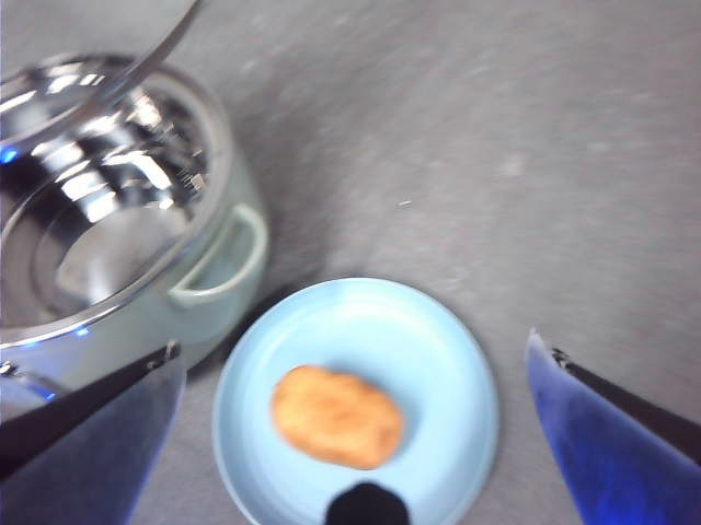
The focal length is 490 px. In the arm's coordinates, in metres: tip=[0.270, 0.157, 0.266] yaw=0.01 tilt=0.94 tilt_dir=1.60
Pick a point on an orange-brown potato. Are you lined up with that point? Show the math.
Orange-brown potato: pixel (332, 416)
Spot straight below the gripper: (362, 490)
Offset right in the image ≈ -0.020 m
Offset up in the image ≈ 0.036 m
Image right, in the arm's axes = (cos(yaw), sin(yaw)) = (cos(0.01), sin(0.01)) = (1.000, 0.010)
Image up, in the arm's axes = (-sin(yaw), cos(yaw)) = (-0.010, 1.000)
Move = offset right × image right + offset up × image up = -0.020 × (1.000, 0.010) + 0.036 × (-0.010, 1.000) = (-0.020, 0.036) m
Goal = tip + move = (0.270, 0.157) + (-0.020, 0.036) = (0.250, 0.193) m
Length of the move = √((-0.020)² + 0.036²) = 0.041 m
Lined up (within 0.02 m)? 0.041 ≥ 0.02, so no
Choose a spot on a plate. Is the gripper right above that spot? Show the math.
Plate: pixel (374, 328)
Spot straight below the gripper: (362, 490)
Offset right in the image ≈ 0.008 m
Offset up in the image ≈ 0.118 m
Image right, in the arm's axes = (cos(yaw), sin(yaw)) = (cos(0.01), sin(0.01)) = (1.000, 0.010)
Image up, in the arm's axes = (-sin(yaw), cos(yaw)) = (-0.010, 1.000)
Move = offset right × image right + offset up × image up = 0.008 × (1.000, 0.010) + 0.118 × (-0.010, 1.000) = (0.007, 0.118) m
Goal = tip + move = (0.270, 0.157) + (0.007, 0.118) = (0.277, 0.275) m
Length of the move = √(0.007² + 0.118²) = 0.118 m
Lined up (within 0.02 m)? 0.118 ≥ 0.02, so no
